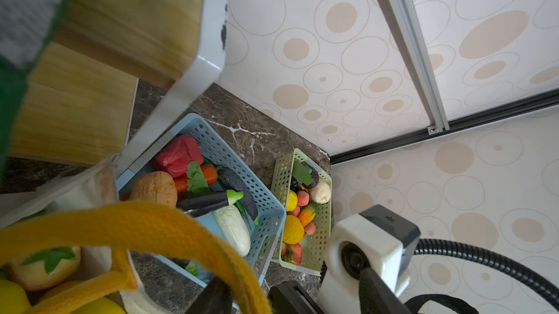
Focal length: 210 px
* **the blue basket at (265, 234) horizontal offset from tool tip (centimeters; use signs: + is right):** -6
* **sensor-to-blue basket distance (centimeters):** 48
